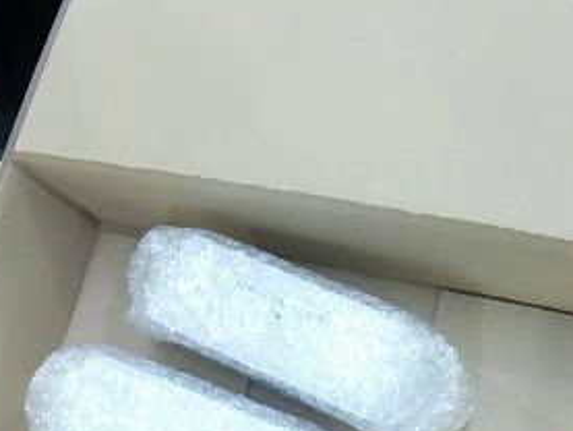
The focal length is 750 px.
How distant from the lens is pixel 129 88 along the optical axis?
14.33 inches

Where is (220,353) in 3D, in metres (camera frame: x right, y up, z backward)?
(-0.031, -0.063, -0.339)

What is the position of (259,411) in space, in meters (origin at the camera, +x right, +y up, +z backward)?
(-0.012, -0.088, -0.330)

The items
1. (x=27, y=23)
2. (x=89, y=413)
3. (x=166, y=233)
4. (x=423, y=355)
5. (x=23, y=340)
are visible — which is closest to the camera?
(x=423, y=355)

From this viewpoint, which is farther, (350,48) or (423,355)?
(350,48)

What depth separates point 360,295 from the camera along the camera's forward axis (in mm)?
334

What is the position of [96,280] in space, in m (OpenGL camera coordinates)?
(-0.117, -0.039, -0.450)

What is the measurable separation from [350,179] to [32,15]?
0.571m

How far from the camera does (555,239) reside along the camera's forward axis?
0.970ft

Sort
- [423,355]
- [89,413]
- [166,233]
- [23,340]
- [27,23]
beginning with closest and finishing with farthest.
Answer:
1. [423,355]
2. [89,413]
3. [166,233]
4. [23,340]
5. [27,23]

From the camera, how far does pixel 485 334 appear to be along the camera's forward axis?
38.3 centimetres

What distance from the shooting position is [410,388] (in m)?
0.308

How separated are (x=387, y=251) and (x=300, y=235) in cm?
4.5

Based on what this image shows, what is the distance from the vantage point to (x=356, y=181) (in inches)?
12.59

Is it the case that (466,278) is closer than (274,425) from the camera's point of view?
No

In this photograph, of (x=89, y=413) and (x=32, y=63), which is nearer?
(x=89, y=413)

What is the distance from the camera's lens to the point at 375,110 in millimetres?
328

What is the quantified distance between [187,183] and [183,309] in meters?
0.059

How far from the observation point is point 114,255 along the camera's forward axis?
452 millimetres

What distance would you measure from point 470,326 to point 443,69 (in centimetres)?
14.0

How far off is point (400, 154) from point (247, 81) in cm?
8.2

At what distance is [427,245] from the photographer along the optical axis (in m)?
0.344

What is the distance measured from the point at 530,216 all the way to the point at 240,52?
156 millimetres
